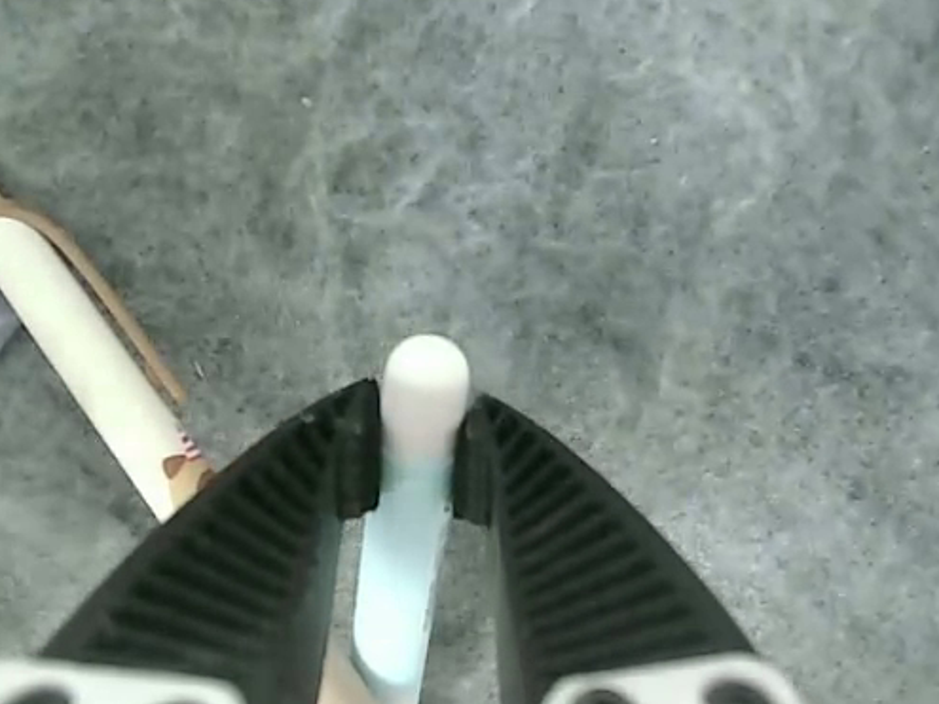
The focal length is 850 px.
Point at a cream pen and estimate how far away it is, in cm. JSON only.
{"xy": [71, 321], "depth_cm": 14.0}
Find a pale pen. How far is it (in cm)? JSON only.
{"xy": [423, 370], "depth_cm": 12.6}
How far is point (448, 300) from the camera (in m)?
0.154
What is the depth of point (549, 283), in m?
0.154
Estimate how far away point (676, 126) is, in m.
0.149
